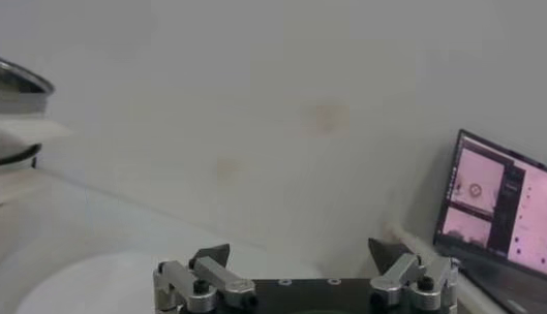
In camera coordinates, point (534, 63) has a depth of thirty inches.
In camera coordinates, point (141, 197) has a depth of twenty-nine inches.
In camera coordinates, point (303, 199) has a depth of thirty inches.
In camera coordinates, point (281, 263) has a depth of twenty-eight inches.
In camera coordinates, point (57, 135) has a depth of fourteen inches.
